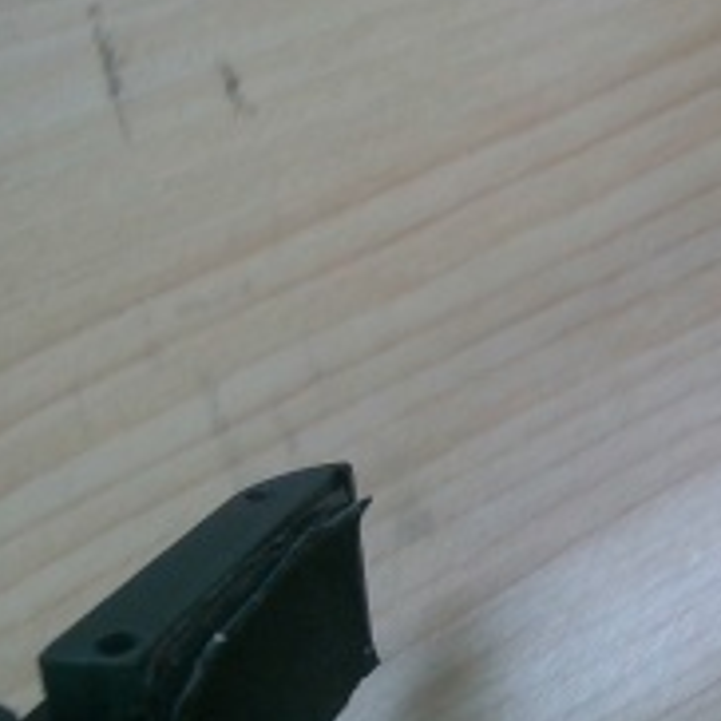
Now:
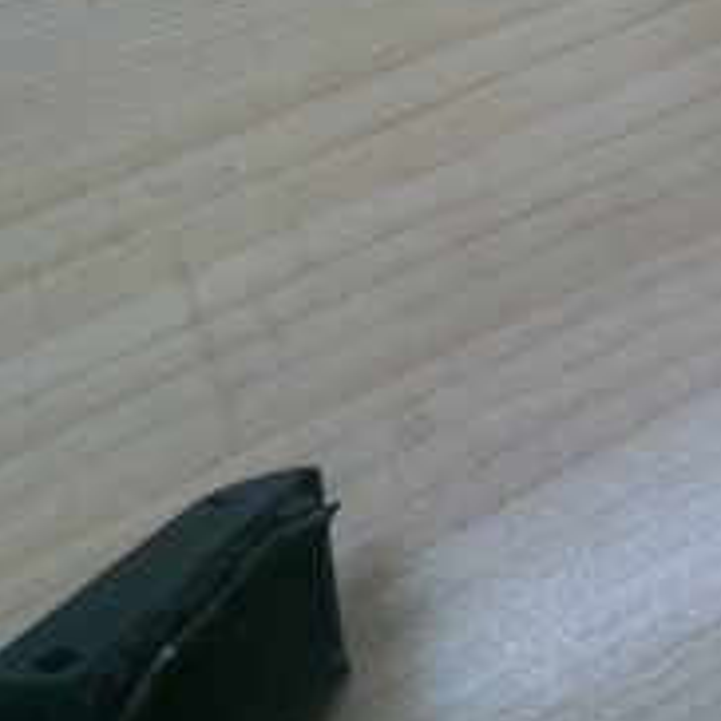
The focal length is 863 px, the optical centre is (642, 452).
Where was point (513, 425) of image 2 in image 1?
[505, 519]
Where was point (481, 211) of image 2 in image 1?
[474, 320]
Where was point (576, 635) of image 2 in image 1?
[564, 713]
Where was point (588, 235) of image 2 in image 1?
[571, 339]
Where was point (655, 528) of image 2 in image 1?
[634, 612]
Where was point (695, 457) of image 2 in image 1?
[670, 544]
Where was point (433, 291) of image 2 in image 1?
[432, 395]
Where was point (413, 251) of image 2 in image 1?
[414, 358]
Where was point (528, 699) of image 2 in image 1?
out of view
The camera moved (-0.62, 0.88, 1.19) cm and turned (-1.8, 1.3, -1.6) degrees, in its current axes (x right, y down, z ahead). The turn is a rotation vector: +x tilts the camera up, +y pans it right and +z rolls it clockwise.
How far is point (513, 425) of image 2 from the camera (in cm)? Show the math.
In image 1: (505, 519)
Lens distortion: small
Without the rotation = (505, 519) rotated by (1.8, -1.3, 1.6) degrees = (484, 488)
Disparity in y = 488 - 425 = 63 px
Pixels from centre = 488 - 452 = 36 px
Depth = (focal length * move down - pixels from centre * move ahead) / disparity = (863 * 0.88 - 36 * 1.19) / 63 = (759.44 - 42.84) / 63 = 716.6 / 63 = 11.4 cm
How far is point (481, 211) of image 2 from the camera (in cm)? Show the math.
In image 1: (474, 320)
Lens distortion: small
Without the rotation = (474, 320) rotated by (1.8, -1.3, 1.6) degrees = (457, 286)
Disparity in y = 286 - 211 = 75 px
Pixels from centre = 286 - 452 = -166 px
Depth = (focal length * move down - pixels from centre * move ahead) / disparity = (863 * 0.88 - (-166) * 1.19) / 75 = (759.44 - (-197.54)) / 75 = 956.98 / 75 = 12.8 cm
